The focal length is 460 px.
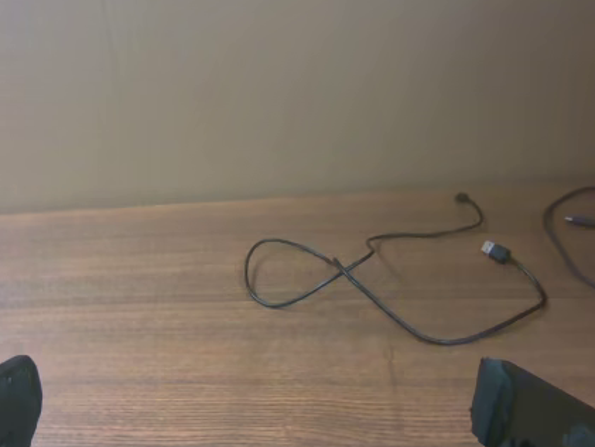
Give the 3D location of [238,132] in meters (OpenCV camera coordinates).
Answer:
(-0.080, -0.122, 0.607)

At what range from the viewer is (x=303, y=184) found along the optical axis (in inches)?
25.33

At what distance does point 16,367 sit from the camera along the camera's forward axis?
8.3cm

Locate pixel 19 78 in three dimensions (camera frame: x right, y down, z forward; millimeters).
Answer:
(-364, -189, 566)

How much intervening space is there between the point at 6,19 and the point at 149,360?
467 millimetres

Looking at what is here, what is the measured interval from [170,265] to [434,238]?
0.945 ft

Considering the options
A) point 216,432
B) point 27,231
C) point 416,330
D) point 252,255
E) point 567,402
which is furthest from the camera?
point 27,231

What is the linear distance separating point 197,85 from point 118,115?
116mm

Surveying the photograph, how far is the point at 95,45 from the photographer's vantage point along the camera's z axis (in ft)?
1.806

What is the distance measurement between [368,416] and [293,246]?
9.10 inches

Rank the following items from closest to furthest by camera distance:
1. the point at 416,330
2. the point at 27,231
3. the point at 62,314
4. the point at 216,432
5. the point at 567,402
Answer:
the point at 567,402 < the point at 216,432 < the point at 416,330 < the point at 62,314 < the point at 27,231

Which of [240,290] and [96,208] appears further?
[96,208]

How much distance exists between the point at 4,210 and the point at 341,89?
0.519m

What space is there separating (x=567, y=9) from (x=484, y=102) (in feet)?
0.435

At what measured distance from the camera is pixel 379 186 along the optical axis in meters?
0.646

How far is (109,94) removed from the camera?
0.579 metres

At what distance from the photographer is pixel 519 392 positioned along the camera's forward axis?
8.5cm

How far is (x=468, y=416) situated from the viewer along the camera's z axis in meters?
0.304

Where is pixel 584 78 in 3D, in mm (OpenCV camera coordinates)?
(353, -179, 584)

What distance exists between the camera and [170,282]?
46.1 cm

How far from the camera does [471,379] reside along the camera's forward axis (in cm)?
33.2

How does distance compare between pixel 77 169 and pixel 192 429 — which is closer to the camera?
pixel 192 429

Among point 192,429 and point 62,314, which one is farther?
point 62,314
